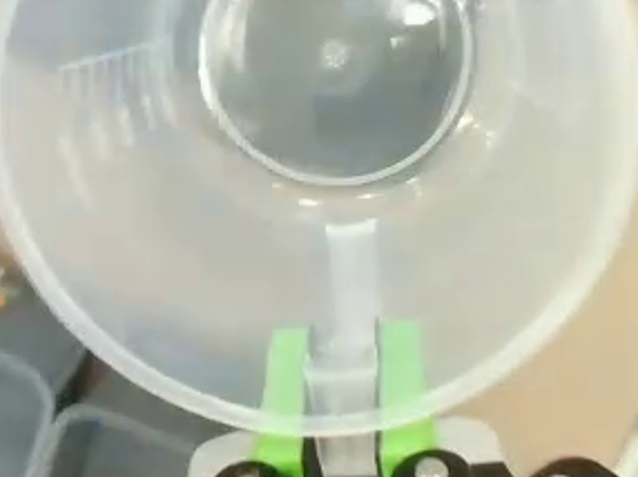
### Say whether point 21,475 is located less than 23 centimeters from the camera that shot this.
No

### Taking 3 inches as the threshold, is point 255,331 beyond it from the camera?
Yes

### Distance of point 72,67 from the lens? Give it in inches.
Roughly 5.0 inches.

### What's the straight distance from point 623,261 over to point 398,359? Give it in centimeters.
~43.8 centimeters

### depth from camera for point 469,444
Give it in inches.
4.5 inches or so.

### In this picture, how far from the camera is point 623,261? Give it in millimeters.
It's about 520 millimeters away.

